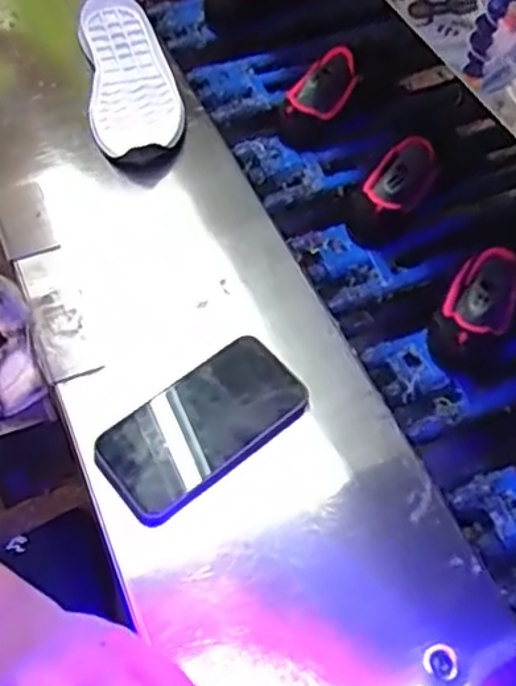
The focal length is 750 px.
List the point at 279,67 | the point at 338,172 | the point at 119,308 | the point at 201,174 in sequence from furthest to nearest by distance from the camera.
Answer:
the point at 279,67 > the point at 338,172 > the point at 201,174 > the point at 119,308

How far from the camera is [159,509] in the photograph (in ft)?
1.840

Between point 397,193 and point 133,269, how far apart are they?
0.260m

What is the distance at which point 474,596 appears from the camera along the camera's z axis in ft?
1.875

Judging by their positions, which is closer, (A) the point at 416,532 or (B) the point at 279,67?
(A) the point at 416,532

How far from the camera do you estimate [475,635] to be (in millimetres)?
572

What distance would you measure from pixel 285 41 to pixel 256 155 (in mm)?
269

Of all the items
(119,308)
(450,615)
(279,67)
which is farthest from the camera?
(279,67)

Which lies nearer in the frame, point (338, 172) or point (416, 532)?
point (416, 532)

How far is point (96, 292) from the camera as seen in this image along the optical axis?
66.7 centimetres

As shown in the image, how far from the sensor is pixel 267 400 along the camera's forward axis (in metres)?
0.610

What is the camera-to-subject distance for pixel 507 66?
1047 mm

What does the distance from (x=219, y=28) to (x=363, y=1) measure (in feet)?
0.644

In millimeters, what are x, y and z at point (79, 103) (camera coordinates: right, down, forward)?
(-197, -265, 802)

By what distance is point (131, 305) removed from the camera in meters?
0.661

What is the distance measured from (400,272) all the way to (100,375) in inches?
12.57

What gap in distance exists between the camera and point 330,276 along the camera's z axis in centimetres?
75.4

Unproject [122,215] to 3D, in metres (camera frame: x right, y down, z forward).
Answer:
(-0.133, -0.124, 0.720)

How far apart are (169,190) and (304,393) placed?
271mm

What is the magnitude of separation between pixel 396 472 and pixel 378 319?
404 mm

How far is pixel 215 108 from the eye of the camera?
88.7cm

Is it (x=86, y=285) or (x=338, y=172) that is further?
(x=338, y=172)

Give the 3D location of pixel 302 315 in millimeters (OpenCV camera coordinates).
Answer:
(39, -25, 674)
